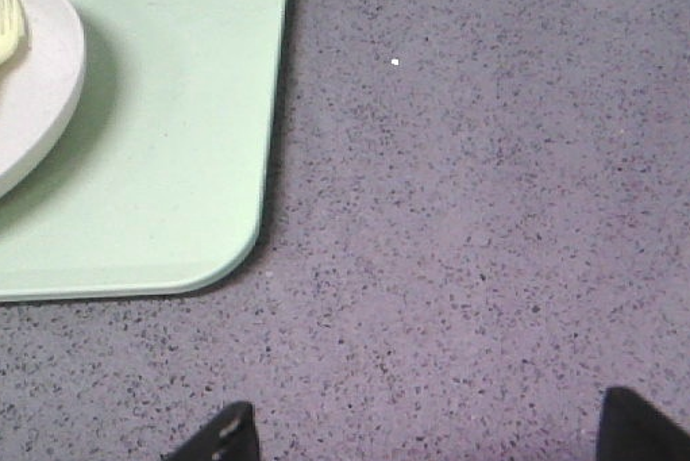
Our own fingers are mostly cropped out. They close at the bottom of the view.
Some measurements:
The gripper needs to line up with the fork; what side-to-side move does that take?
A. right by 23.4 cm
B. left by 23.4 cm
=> B.
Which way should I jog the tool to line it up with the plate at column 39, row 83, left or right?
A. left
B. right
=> A.
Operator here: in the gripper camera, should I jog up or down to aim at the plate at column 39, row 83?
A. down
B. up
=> B.
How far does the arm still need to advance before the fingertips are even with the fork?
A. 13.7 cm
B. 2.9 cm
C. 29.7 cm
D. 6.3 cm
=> C.
